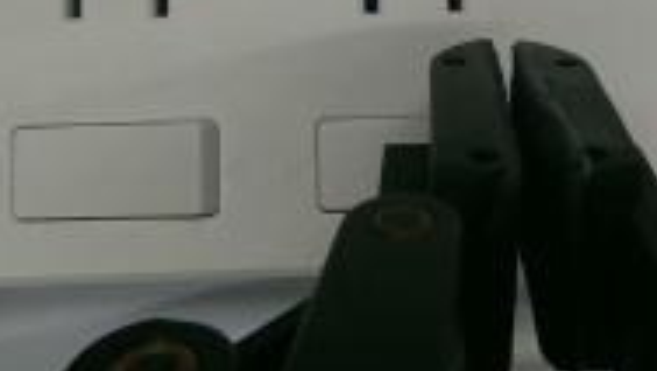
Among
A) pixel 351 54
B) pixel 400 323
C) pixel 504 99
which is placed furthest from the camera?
pixel 351 54

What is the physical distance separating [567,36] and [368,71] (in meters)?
0.031

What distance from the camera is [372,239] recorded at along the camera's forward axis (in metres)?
0.071

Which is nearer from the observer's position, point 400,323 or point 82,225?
point 400,323

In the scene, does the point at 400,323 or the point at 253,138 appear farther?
the point at 253,138

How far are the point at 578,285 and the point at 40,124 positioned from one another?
0.081 m

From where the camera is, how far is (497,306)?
7.9cm

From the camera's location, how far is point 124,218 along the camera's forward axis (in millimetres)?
117

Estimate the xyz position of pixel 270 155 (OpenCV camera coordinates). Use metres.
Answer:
(-0.008, -0.005, 0.115)

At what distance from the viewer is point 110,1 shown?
116 mm

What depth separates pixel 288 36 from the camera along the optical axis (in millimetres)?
114

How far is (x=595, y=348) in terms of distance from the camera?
7.9cm

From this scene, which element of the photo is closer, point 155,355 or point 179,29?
point 155,355

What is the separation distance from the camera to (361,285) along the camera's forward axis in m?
0.066

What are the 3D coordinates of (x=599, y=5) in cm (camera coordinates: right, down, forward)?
(4.1, -2.7, 10.8)

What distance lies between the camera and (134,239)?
0.117 metres

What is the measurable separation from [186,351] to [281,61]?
0.191 feet

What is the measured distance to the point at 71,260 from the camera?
0.118m

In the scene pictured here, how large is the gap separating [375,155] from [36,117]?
0.163 ft

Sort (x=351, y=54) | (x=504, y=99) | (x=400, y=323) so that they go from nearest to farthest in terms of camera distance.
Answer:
(x=400, y=323)
(x=504, y=99)
(x=351, y=54)

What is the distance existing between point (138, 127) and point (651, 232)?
0.075 metres

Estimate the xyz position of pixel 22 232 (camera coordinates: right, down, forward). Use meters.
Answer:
(-0.043, 0.006, 0.119)

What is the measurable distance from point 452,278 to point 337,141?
5.0cm
